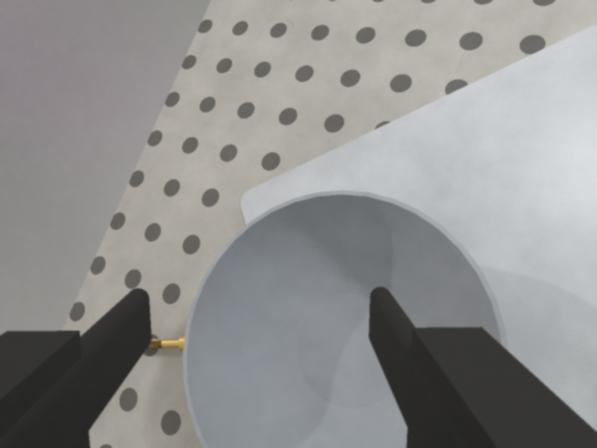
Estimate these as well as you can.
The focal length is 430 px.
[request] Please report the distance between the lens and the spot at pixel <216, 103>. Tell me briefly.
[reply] Looks like 42.8 cm.
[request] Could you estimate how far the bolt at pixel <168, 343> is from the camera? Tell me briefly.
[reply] That's 34.9 cm.
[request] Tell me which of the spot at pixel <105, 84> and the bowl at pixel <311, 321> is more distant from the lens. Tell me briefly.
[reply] It would be the spot at pixel <105, 84>.
